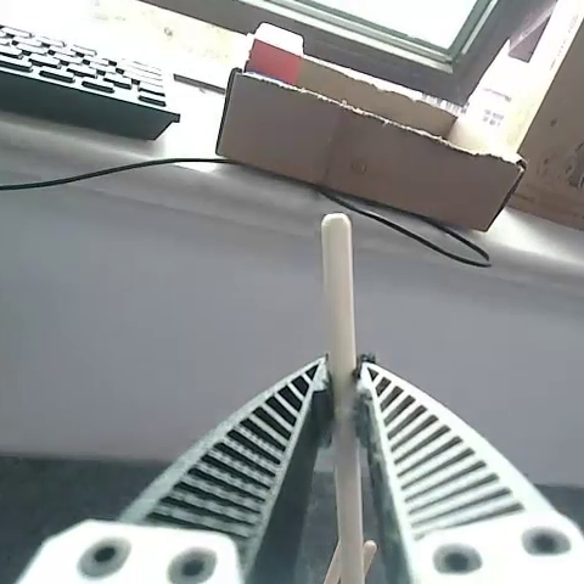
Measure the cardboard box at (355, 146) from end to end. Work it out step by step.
Real size ≈ 18.1 cm
Endpoints: (226, 108), (510, 192)
Size in the image = √((510 − 226)² + (192 − 108)²) = 296 px
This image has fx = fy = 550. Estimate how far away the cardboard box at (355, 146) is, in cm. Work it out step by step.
Depth = focal length × real size / size in the image = 550 × 18.1 / 296 = 33.6 cm
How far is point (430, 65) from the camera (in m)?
0.700
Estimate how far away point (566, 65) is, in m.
0.403
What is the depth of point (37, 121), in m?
0.292
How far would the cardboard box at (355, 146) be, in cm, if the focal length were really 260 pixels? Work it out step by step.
Depth = focal length × real size / size in the image = 260 × 18.1 / 296 = 15.9 cm
